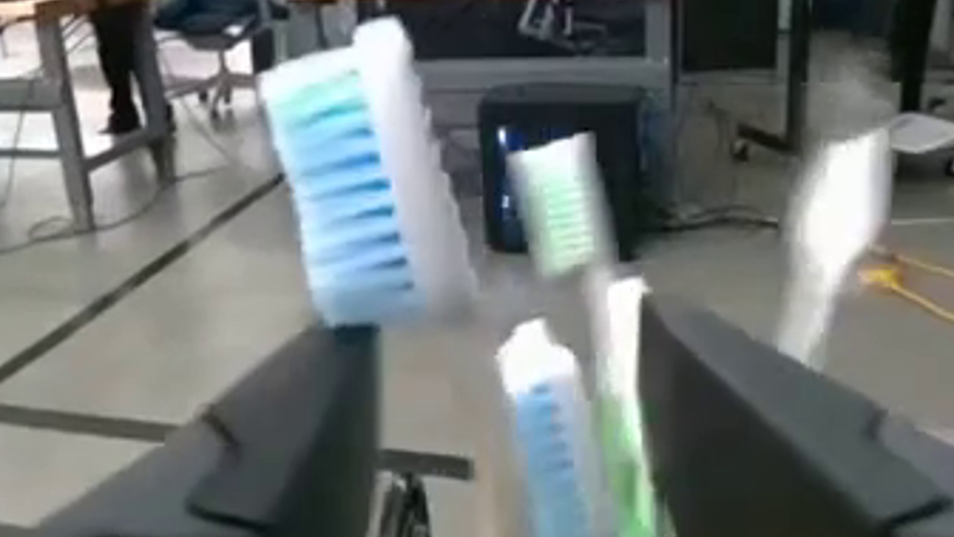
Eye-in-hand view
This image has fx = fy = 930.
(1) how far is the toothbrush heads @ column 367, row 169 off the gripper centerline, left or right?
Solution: From here, 1.7 centimeters left.
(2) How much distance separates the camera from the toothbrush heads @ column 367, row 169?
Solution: It's 9.0 centimeters away.
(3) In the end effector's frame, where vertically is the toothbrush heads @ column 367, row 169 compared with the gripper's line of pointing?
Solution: A correction of 2.5 centimeters up.
